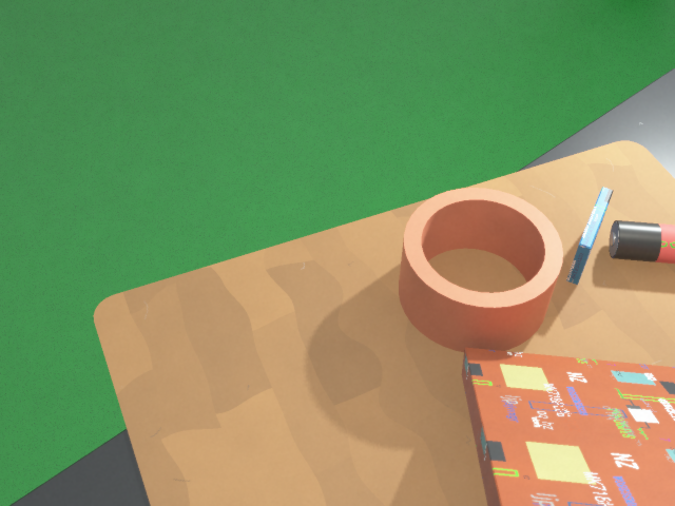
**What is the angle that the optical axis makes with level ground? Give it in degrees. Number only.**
49

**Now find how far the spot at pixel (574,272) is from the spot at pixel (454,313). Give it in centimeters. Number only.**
10

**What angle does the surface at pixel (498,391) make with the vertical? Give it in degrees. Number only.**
52

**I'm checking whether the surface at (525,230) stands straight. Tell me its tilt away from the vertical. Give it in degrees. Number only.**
0

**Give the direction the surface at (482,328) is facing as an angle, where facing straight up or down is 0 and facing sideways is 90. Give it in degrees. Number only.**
90

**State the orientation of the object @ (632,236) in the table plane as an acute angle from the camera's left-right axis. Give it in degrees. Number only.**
6

